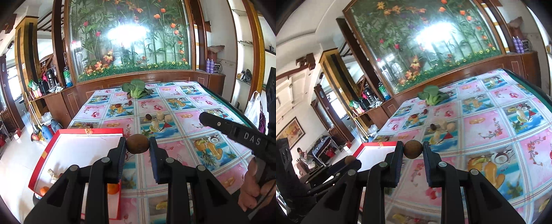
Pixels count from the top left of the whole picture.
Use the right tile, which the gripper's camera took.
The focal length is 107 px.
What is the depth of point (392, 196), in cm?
20.7
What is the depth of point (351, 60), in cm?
345.9
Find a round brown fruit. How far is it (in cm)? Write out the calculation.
Pixel: (413, 149)
Endpoints: (413, 139), (413, 159)
Size in pixels = 159 - 139 = 20 px
Actual size ≈ 2.2 cm
Distance = focal length · actual size / size in pixels = 107 · 2.2 / 20 = 11.8 cm
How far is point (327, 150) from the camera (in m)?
2.922
